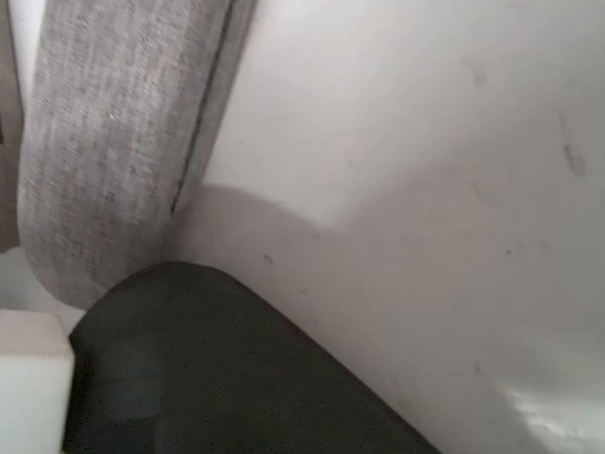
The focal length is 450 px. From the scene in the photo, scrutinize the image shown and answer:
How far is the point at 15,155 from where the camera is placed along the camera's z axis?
0.182 meters

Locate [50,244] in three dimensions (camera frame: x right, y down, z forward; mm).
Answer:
(-86, 6, 144)

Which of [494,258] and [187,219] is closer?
[494,258]

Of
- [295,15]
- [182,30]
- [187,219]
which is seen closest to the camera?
[182,30]

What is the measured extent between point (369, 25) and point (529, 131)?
5.0cm

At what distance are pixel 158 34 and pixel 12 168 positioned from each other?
106 millimetres

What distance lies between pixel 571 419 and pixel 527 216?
0.053 m

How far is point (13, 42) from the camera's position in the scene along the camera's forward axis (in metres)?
0.186

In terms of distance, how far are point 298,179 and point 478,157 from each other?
0.051 m

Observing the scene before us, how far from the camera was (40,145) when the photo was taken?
138 millimetres

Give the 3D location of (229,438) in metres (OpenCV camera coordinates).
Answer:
(-0.016, 0.043, 0.098)

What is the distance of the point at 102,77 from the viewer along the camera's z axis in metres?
0.127

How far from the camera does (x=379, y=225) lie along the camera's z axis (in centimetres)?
14.2

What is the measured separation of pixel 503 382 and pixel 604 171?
58 millimetres

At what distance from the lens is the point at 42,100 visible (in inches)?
5.31

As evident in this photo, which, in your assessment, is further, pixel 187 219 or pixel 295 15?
pixel 187 219

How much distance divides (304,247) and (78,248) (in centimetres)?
7.4

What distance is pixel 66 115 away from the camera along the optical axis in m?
0.132

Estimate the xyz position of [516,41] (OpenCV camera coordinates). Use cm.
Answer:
(5.3, -4.4, 12.6)

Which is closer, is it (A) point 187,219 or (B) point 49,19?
(B) point 49,19

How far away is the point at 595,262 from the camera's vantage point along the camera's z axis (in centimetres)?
12.7

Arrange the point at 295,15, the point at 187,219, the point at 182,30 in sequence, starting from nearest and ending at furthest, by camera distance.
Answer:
the point at 182,30, the point at 295,15, the point at 187,219

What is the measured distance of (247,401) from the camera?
10.4 cm
